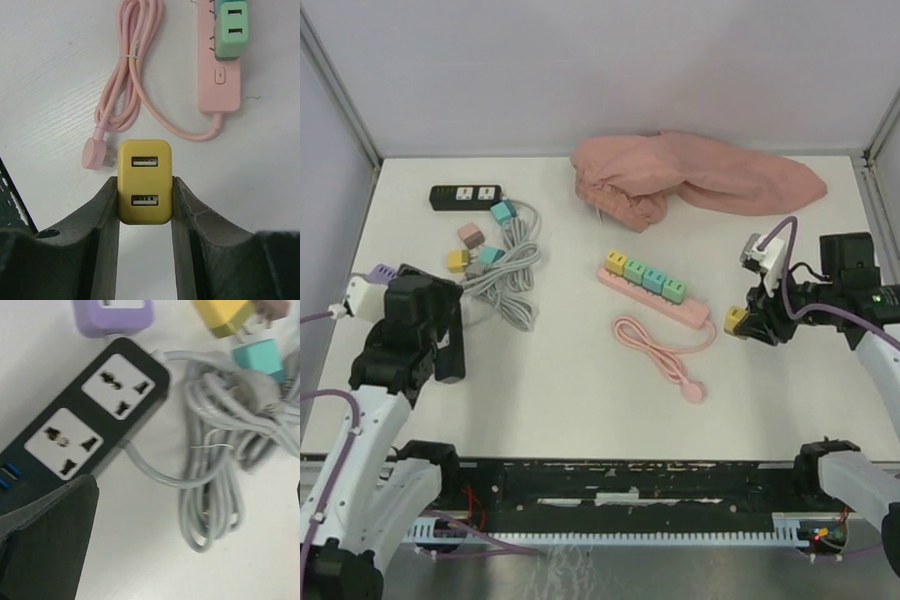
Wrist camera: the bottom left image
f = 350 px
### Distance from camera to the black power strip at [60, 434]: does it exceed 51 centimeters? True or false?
false

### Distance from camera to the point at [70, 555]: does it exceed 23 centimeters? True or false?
false

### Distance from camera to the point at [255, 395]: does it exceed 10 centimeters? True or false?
true

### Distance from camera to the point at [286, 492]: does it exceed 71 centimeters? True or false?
false

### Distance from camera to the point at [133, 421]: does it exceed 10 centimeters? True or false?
true

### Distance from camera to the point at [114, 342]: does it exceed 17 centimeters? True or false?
true

